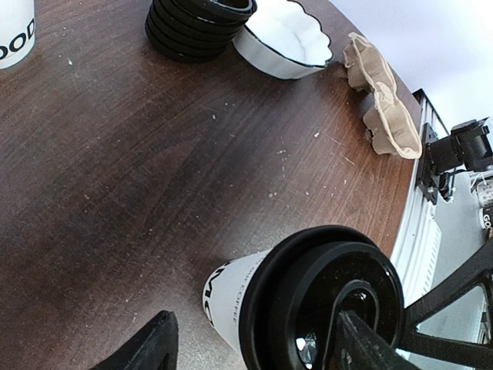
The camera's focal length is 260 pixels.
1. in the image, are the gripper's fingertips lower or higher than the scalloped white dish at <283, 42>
Lower.
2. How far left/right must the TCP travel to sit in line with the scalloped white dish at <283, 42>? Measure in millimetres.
Right by 35 millimetres.
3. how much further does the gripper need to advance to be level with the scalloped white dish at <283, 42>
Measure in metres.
0.293 metres.
